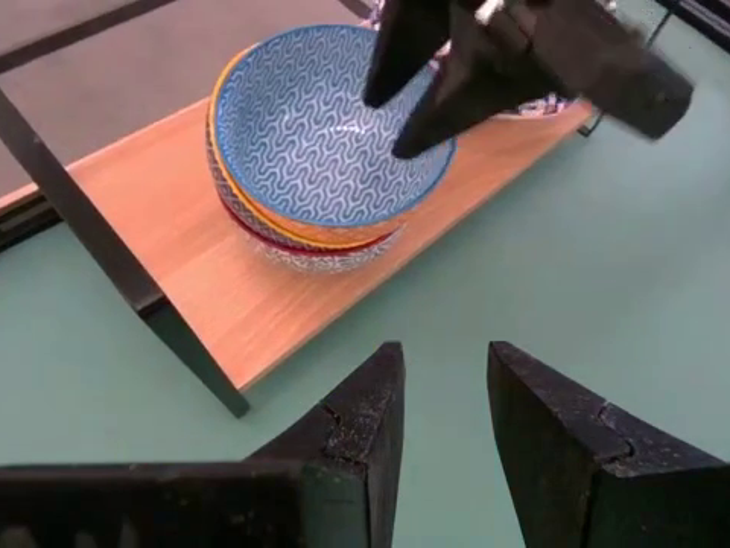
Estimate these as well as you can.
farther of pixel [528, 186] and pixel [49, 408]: pixel [528, 186]
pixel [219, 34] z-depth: 66.8 inches
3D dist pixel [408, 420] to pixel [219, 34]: 67.8 inches
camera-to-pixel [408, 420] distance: 12.8 inches
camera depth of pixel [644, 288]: 15.8 inches
